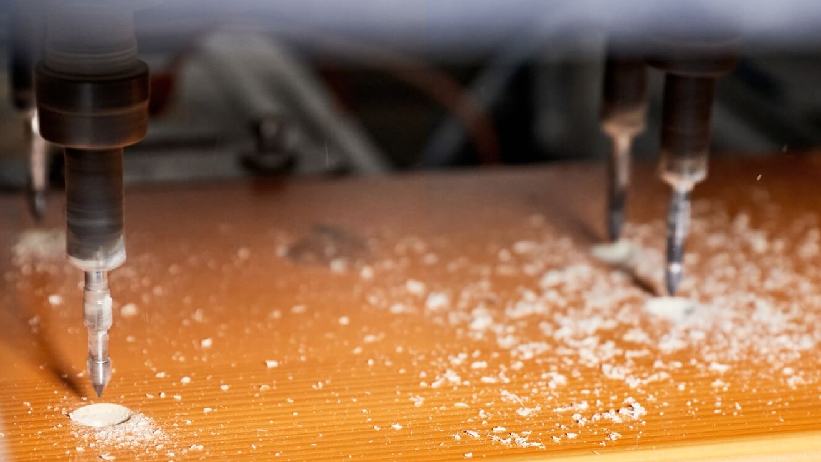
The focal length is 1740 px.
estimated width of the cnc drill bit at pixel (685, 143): 1.5 centimetres
